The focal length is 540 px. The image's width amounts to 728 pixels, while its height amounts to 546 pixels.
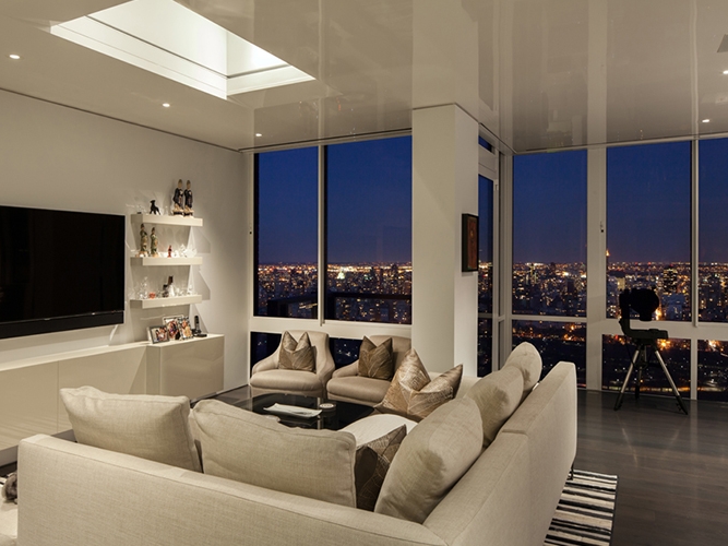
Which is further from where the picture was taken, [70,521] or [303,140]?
[303,140]

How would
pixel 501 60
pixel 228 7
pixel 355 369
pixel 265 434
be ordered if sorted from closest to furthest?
pixel 265 434 < pixel 228 7 < pixel 501 60 < pixel 355 369

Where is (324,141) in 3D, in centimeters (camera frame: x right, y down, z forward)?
(-43, -145, 597)

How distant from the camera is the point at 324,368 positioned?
209 inches

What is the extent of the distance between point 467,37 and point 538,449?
2.24 metres

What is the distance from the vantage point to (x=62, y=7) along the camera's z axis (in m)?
2.70

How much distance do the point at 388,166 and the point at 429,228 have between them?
5.60 ft

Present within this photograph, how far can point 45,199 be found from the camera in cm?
430

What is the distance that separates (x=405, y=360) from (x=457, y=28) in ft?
6.74

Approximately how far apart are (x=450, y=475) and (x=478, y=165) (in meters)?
4.21

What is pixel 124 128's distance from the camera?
195 inches

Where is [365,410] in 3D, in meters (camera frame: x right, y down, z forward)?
(0.01, 0.99, 3.92)

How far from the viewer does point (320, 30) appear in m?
3.00

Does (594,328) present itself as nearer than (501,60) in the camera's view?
No

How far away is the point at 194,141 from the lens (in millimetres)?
5815

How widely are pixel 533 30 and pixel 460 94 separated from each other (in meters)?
1.17

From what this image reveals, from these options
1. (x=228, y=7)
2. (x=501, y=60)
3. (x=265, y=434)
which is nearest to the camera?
(x=265, y=434)

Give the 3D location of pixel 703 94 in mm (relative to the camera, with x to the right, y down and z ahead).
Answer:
(2602, -1368, 4175)

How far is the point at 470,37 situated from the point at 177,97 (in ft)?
7.69

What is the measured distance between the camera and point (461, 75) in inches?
147

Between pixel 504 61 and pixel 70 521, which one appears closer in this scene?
pixel 70 521

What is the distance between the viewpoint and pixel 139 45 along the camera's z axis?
3496 millimetres

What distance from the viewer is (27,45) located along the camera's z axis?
315cm
